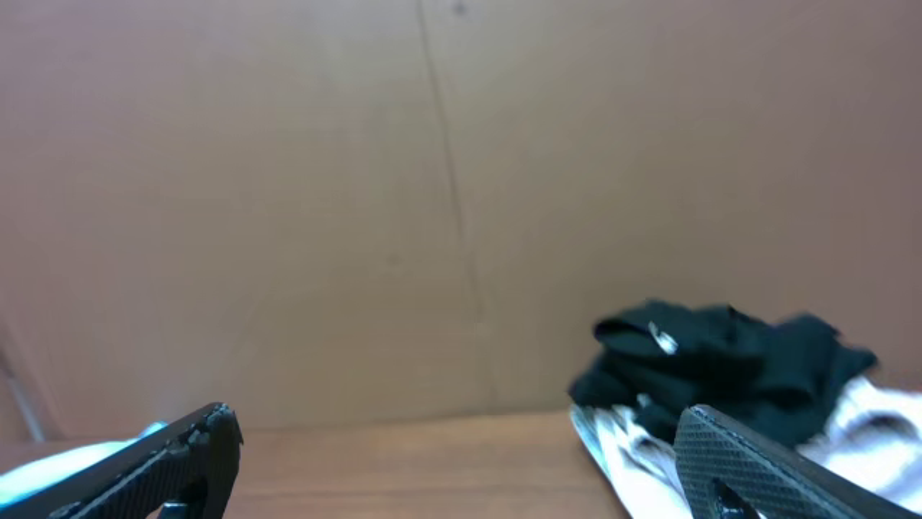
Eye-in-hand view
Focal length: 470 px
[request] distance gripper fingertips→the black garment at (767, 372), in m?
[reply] 0.401 m.
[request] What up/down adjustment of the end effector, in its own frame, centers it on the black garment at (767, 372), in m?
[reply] 0.180 m down.
